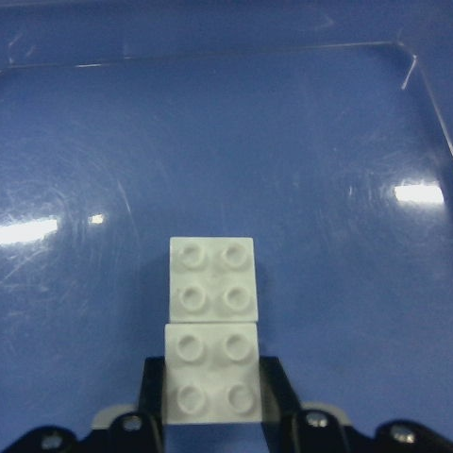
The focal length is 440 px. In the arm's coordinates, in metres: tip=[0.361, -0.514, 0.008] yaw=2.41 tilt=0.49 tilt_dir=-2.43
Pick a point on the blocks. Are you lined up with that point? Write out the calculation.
Blocks: at (212, 282)
Where the gripper would land: (212, 387)
Error right in the picture ≈ 0.000 m
Error up in the picture ≈ 0.035 m
Picture right, in the arm's axes = (cos(yaw), sin(yaw)) = (cos(2.41), sin(2.41)) = (-0.744, 0.668)
Picture up, in the arm's axes = (-sin(yaw), cos(yaw)) = (-0.668, -0.744)
Move = error right · picture right + error up · picture up = 0.000 · (-0.744, 0.668) + 0.035 · (-0.668, -0.744) = (-0.023, -0.026) m
Target = tip + move = (0.361, -0.514) + (-0.023, -0.026) = (0.338, -0.540) m
Length of the move = √((-0.023)² + (-0.026)²) = 0.035 m
Lined up (within 0.02 m)? 0.035 ≥ 0.02, so no
